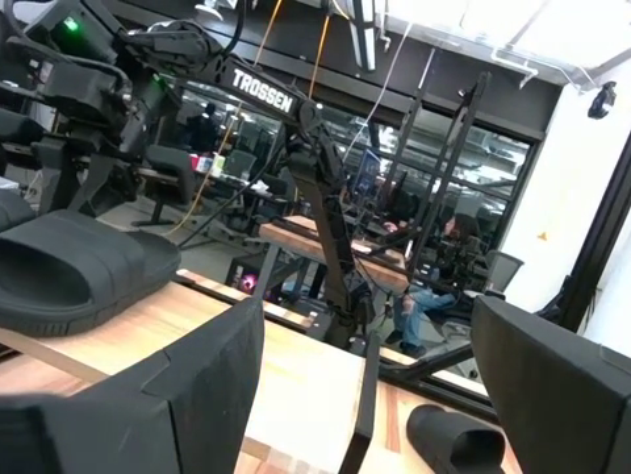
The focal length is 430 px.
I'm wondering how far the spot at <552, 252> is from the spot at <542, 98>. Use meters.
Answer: 1.812 meters.
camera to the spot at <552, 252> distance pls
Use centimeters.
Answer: 452.3 centimeters.
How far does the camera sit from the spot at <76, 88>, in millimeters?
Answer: 354 millimeters.
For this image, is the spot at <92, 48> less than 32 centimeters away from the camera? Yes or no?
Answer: No.
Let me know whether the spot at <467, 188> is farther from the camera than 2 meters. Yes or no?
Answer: Yes.
